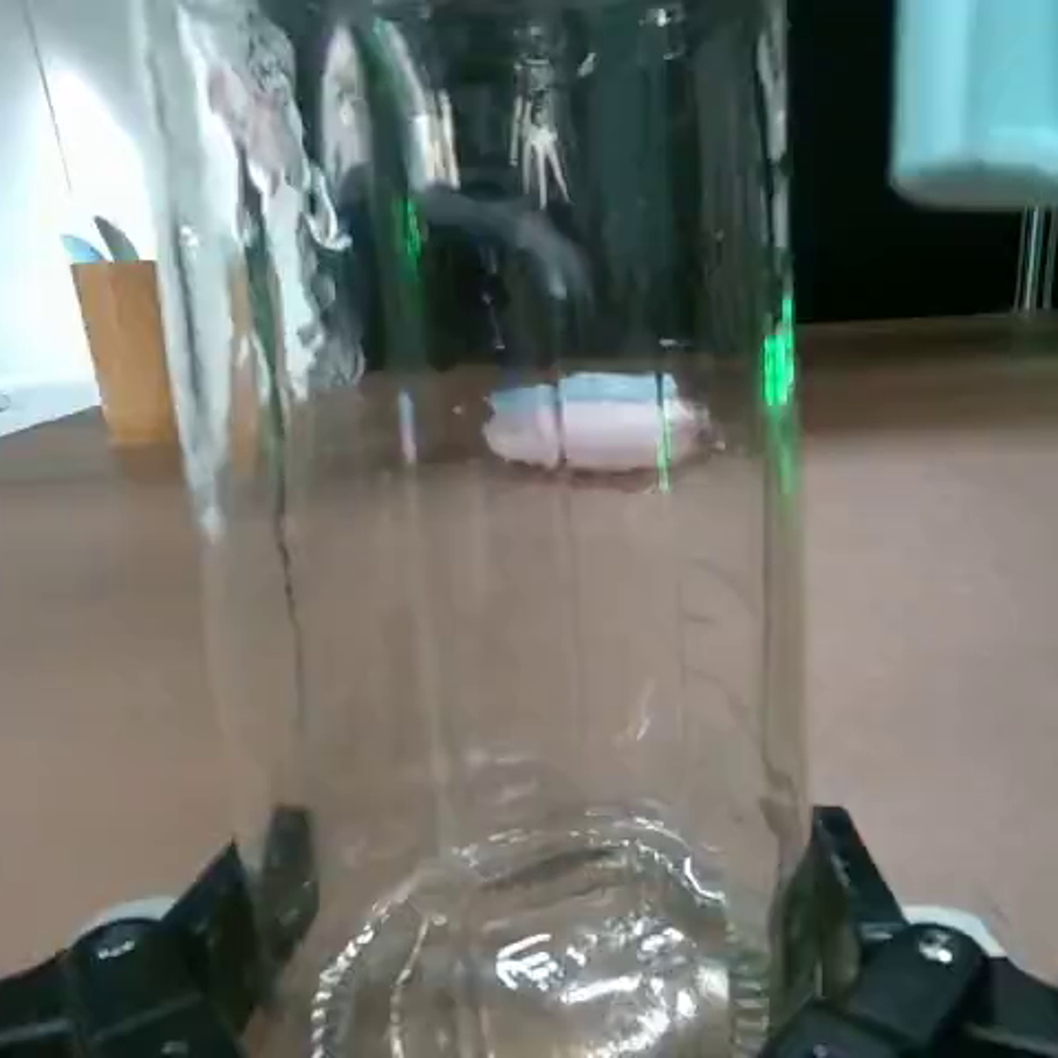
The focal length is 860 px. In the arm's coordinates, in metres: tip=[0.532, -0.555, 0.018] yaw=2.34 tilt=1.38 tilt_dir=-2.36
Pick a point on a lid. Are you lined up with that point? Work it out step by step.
Lid: pixel (1003, 100)
Going straight down, the gripper lands at: (560, 818)
Gap right in the image ≈ 0.138 m
Gap up in the image ≈ 0.161 m
Image right, in the arm's axes = (cos(yaw), sin(yaw)) = (cos(2.34), sin(2.34)) = (-0.696, 0.718)
Image up, in the arm's axes = (-sin(yaw), cos(yaw)) = (-0.718, -0.696)
Move = gap right · image right + gap up · image up = 0.138 · (-0.696, 0.718) + 0.161 · (-0.718, -0.696) = (-0.212, -0.013) m
Goal = tip + move = (0.532, -0.555) + (-0.212, -0.013) = (0.320, -0.568) m
Length of the move = √((-0.212)² + (-0.013)²) = 0.212 m
Lined up (within 0.02 m)? 0.212 ≥ 0.02, so no
